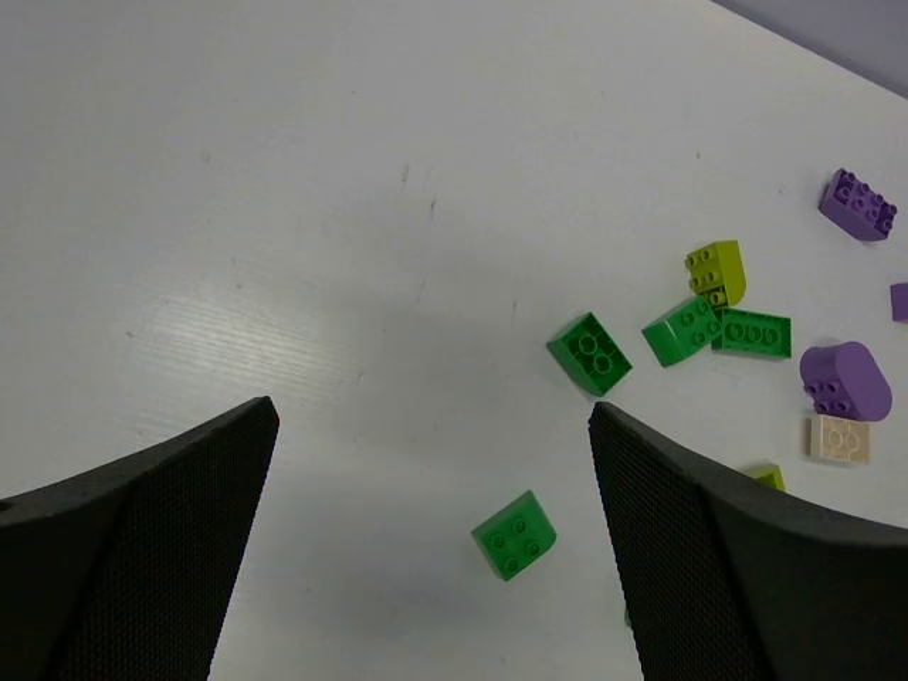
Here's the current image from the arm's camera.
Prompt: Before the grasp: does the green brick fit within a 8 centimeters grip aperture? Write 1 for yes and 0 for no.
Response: 1

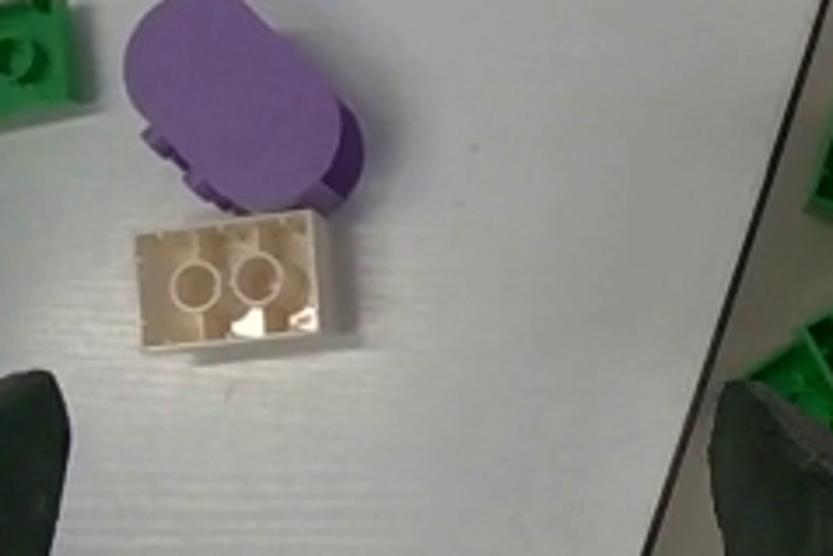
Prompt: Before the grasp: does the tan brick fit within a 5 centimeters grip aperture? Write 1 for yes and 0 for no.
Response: 1

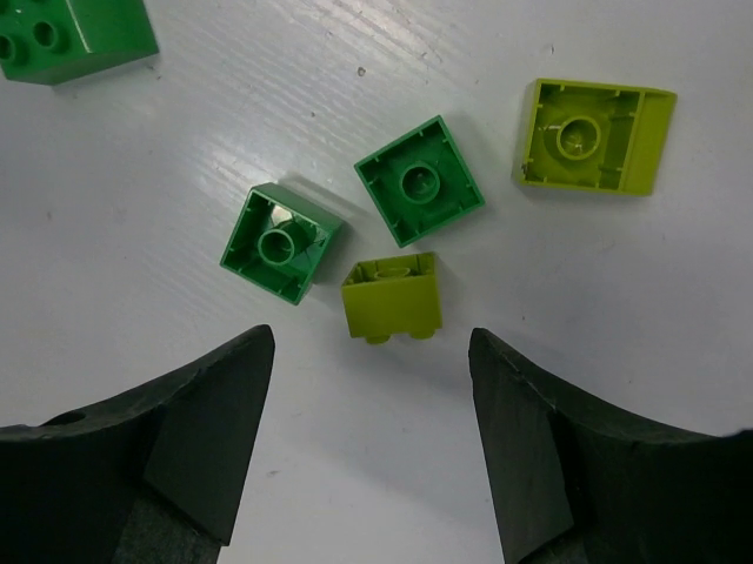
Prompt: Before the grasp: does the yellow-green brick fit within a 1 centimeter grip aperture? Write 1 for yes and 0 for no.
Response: 0

